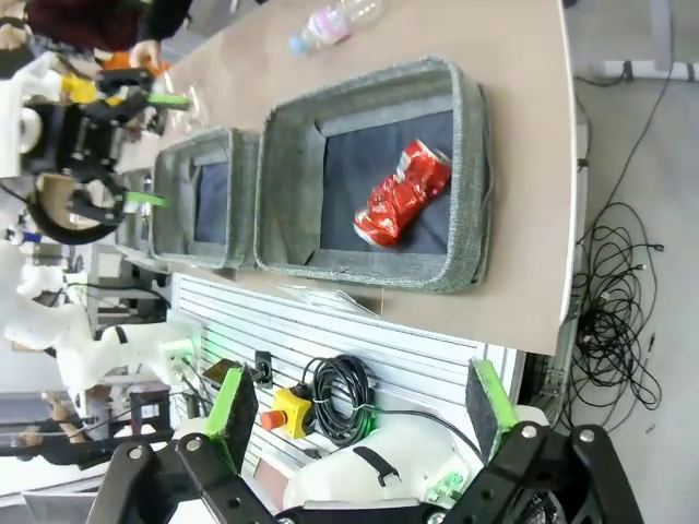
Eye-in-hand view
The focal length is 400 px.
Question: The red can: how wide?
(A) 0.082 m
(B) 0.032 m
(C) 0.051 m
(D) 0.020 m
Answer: (C) 0.051 m

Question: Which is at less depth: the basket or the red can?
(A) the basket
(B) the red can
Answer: (A) the basket

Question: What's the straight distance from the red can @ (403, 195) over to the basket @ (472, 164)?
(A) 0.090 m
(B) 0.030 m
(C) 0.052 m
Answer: (A) 0.090 m

